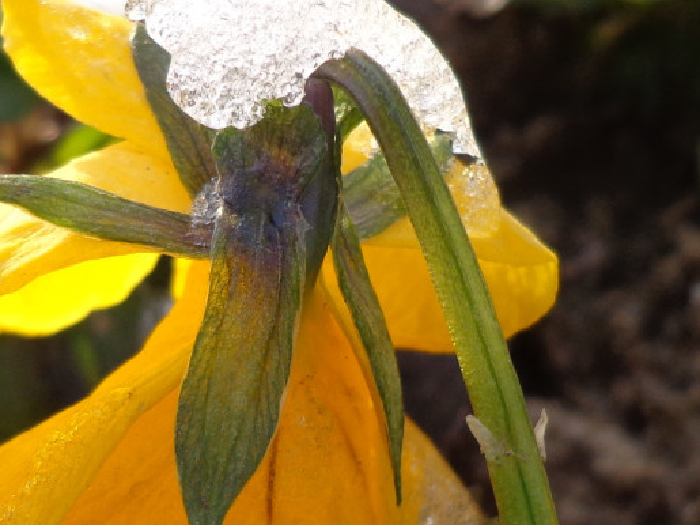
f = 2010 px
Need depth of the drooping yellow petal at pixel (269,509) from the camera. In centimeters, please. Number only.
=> 14.7
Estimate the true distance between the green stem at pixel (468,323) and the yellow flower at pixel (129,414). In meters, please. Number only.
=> 0.024
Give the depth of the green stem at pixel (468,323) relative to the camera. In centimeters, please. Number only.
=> 13.7
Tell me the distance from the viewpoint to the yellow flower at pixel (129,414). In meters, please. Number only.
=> 0.140
